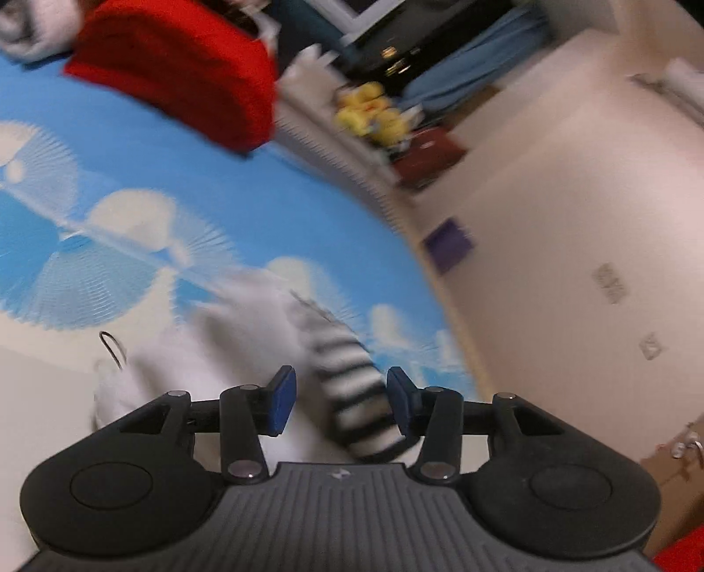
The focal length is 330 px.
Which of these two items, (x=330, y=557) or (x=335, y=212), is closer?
(x=330, y=557)

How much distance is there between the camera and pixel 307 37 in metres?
0.661

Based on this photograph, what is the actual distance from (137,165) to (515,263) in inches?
59.19

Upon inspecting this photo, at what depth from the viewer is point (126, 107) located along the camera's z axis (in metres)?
0.497

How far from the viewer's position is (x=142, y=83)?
1.614 feet

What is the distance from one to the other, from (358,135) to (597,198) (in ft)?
3.848

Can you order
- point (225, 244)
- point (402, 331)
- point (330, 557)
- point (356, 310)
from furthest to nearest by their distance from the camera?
point (402, 331), point (356, 310), point (225, 244), point (330, 557)

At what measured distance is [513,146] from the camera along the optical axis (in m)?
1.433

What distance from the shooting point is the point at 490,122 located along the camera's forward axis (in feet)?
4.775

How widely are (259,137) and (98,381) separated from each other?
0.640 meters

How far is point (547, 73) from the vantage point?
4.294ft

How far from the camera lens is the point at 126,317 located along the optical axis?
1.051 feet

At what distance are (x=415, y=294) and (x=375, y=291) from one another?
249 millimetres

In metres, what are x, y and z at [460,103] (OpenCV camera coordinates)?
(0.717, -1.233, 1.732)

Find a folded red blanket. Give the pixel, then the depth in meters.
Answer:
(176, 66), 0.483 meters

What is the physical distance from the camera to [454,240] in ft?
4.895

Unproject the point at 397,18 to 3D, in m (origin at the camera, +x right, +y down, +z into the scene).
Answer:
(0.314, -1.742, 1.482)

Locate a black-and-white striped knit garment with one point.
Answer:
[359,401]

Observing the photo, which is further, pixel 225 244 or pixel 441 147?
pixel 441 147

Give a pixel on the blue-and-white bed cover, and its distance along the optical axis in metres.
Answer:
(110, 211), 0.369 metres
